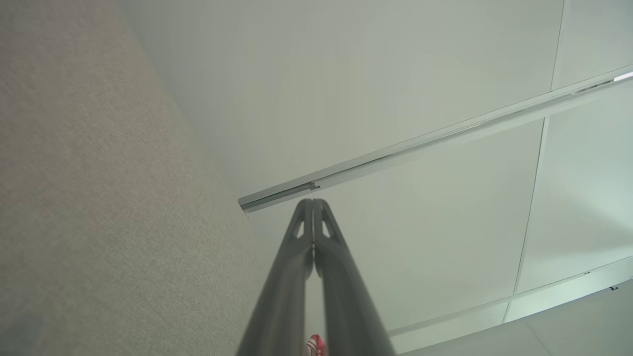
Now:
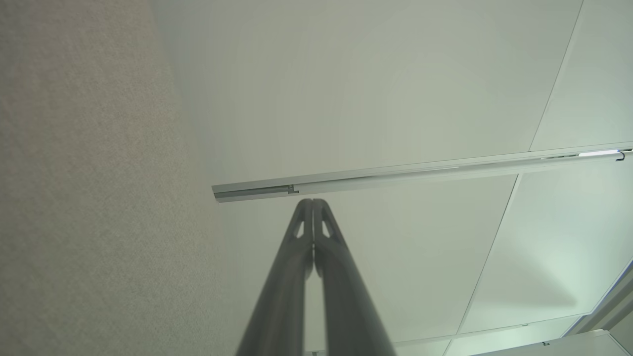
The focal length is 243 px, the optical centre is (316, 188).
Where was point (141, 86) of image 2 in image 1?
[152, 128]
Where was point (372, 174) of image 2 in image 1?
[389, 153]
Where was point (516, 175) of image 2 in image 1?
[542, 118]
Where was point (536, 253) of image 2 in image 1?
[583, 195]
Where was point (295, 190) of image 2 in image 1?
[317, 185]
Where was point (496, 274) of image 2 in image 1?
[544, 226]
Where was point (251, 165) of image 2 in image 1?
[270, 171]
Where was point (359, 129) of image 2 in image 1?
[366, 112]
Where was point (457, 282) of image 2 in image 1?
[503, 242]
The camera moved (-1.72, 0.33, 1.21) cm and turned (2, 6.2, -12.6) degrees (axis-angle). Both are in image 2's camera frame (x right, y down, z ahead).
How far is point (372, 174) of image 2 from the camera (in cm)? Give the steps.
Match in image 1: (389, 153)
Lens distortion: small
Without the rotation = (389, 153) rotated by (-2, -6.2, 12.6) degrees = (366, 176)
Disparity in x = 366 - 372 = -6 px, too small to triangulate
Depth by eye ~ 81.1 cm
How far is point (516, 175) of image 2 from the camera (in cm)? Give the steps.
Match in image 1: (542, 118)
Lens distortion: too large to triangulate
Depth by eye ~ 86.7 cm
